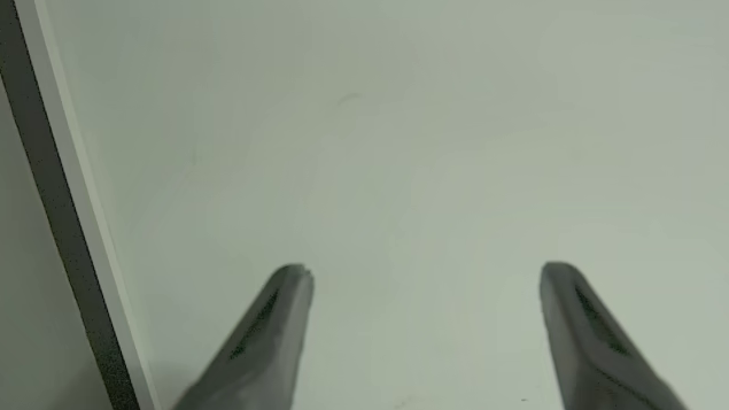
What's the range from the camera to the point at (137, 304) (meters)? I'd estimate 0.752 meters.
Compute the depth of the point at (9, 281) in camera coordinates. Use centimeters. 65.0 centimeters or so.
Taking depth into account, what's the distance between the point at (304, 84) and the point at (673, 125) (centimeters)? 37.5 centimeters
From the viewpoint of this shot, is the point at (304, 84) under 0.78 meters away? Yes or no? Yes
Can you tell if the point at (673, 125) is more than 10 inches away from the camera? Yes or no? Yes
